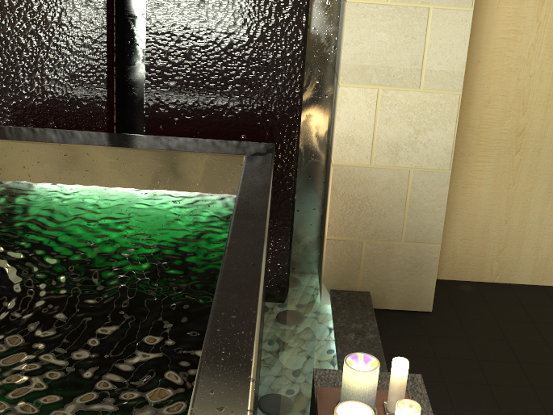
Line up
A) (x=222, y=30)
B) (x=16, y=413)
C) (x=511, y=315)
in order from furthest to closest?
1. (x=511, y=315)
2. (x=222, y=30)
3. (x=16, y=413)

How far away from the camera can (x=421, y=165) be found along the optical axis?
2.75m

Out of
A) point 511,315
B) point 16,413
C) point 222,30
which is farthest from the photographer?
point 511,315

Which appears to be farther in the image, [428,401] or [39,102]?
[39,102]

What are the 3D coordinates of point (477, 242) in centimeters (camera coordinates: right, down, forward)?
(90, 16, 321)

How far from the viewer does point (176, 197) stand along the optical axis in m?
2.23

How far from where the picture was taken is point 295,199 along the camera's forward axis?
3128mm

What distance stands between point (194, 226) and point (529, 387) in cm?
133

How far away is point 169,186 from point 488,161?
149 cm

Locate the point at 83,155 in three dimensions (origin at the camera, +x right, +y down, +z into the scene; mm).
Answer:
(-613, -167, 2297)

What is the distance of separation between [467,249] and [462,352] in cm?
66

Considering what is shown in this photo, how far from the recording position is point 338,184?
2781 millimetres

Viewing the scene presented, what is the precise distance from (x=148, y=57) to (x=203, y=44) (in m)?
0.21

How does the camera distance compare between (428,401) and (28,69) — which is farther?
(28,69)

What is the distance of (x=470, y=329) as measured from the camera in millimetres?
2859

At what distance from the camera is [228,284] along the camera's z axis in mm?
1441

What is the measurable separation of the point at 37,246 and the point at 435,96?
154 cm

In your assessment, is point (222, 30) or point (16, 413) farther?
point (222, 30)

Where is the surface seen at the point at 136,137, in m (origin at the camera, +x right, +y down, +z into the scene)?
(-0.47, -0.24, 2.42)

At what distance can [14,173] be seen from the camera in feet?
7.50

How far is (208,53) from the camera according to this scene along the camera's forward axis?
8.63 feet

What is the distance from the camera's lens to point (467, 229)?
3185 mm

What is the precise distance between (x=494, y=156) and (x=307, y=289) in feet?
3.26
